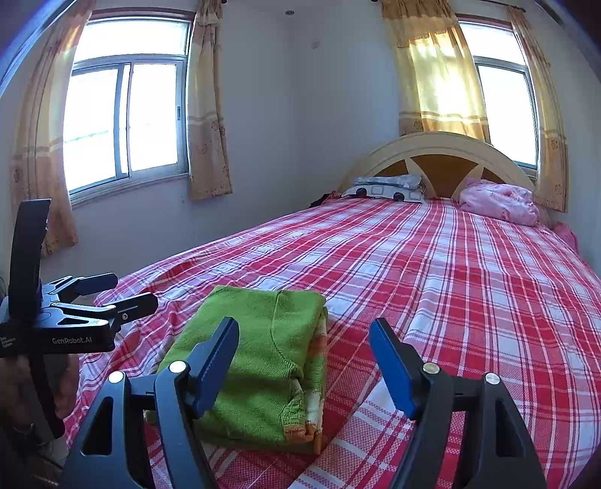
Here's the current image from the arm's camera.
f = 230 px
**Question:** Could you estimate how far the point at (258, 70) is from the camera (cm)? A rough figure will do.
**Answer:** Looks like 159 cm.

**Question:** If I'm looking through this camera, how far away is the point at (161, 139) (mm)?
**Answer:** That's 1258 mm.

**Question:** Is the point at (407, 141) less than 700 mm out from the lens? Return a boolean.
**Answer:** false

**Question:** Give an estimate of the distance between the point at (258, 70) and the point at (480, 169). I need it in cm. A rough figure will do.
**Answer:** Best guess: 208 cm.

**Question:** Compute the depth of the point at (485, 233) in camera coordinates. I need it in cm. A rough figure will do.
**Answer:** The point at (485, 233) sits about 73 cm away.

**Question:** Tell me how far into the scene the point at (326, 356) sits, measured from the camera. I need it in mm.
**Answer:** That's 248 mm.

